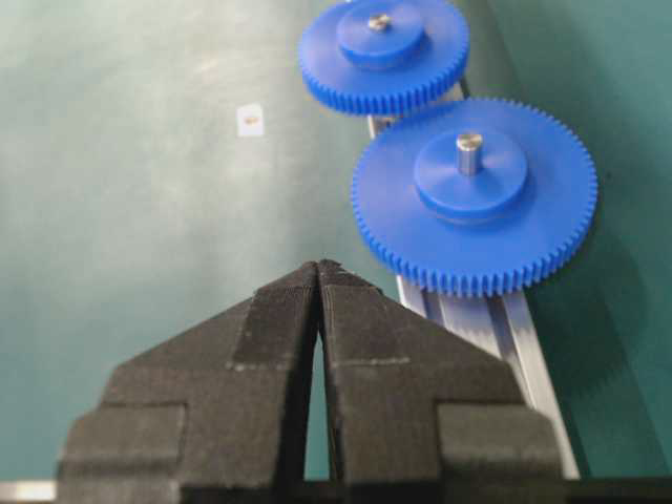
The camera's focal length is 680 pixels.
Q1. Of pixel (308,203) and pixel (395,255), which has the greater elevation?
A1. Pixel (395,255)

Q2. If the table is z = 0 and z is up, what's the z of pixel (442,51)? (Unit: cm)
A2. Roughly 6.3 cm

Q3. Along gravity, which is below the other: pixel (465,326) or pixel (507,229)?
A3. Pixel (465,326)

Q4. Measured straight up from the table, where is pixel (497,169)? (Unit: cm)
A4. Roughly 5.9 cm

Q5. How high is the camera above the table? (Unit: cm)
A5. Roughly 31.5 cm

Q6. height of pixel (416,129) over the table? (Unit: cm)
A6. Roughly 5.0 cm

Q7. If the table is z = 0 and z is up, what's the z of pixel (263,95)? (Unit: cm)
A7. Roughly 0.0 cm

